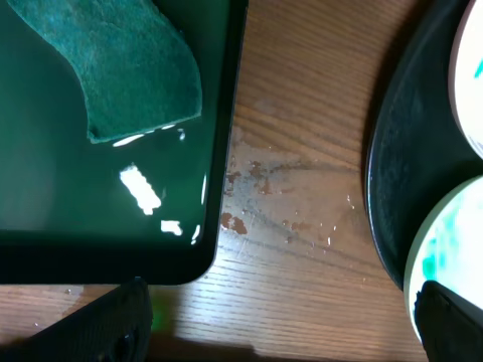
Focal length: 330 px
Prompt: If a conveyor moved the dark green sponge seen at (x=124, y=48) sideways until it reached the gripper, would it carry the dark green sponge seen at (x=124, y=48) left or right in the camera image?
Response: right

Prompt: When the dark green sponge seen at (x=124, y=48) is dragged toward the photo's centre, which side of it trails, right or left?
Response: left

